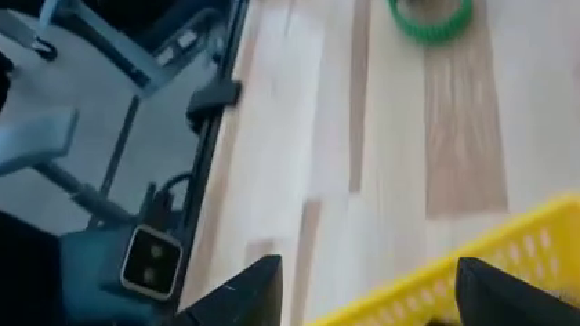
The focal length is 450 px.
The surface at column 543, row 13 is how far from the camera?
~28.3 cm
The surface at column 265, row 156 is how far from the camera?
~35.6 cm
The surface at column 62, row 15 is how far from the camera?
~121.9 cm
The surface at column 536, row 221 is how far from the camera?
~17.1 cm
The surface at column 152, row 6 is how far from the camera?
~135.6 cm
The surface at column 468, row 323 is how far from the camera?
~9.1 cm
